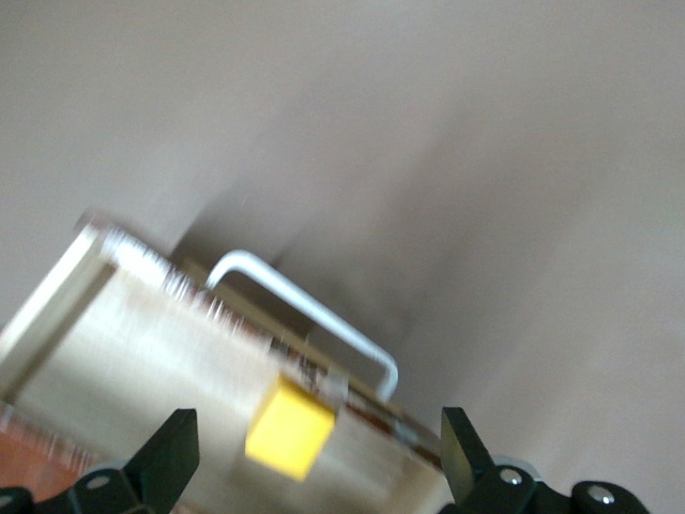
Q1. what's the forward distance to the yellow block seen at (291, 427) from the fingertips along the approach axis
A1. Roughly 12.0cm.

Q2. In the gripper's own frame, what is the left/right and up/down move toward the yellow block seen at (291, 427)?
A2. Left: 2.8cm and down: 6.5cm.

